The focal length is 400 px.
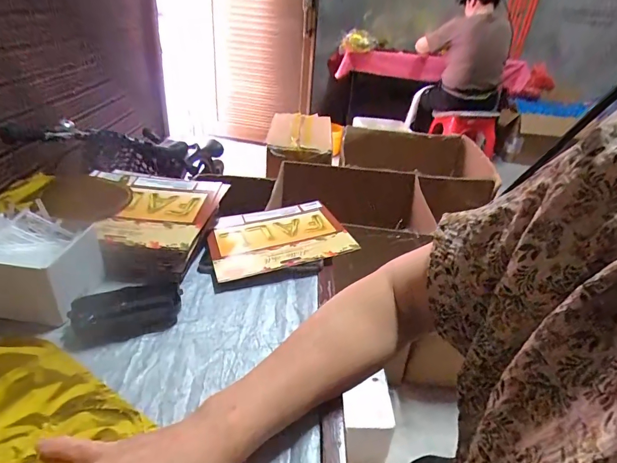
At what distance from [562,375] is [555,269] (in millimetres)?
65

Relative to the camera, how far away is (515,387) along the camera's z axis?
0.261 meters

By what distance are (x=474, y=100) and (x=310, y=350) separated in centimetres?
264.8

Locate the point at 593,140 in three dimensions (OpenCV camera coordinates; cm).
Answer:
(17.4, -5.5, 24.2)

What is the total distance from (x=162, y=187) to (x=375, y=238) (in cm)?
54.2

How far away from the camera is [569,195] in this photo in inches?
9.72

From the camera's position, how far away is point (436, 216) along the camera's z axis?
4.478 ft

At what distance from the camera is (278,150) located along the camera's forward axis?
1491 mm

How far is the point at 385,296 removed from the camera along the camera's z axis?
1.244 ft

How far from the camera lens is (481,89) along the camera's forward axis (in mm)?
2574

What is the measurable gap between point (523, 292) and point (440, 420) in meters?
1.012

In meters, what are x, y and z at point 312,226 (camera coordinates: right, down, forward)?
(0.006, -0.007, 0.593)

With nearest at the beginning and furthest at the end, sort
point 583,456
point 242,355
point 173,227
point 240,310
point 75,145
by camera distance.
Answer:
point 583,456 < point 242,355 < point 240,310 < point 173,227 < point 75,145

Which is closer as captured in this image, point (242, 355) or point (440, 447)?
point (242, 355)

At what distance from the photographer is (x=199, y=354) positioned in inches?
16.16

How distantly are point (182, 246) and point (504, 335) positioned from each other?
1.187 ft

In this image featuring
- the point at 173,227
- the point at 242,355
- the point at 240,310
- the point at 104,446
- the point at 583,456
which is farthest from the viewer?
the point at 173,227

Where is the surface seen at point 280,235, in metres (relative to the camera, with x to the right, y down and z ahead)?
(-0.042, 0.006, 0.580)

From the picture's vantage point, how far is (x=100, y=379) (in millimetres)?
375

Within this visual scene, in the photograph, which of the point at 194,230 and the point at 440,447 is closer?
the point at 194,230

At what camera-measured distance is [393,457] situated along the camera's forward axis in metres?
1.040

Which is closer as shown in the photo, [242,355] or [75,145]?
[242,355]

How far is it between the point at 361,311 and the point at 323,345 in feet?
0.171
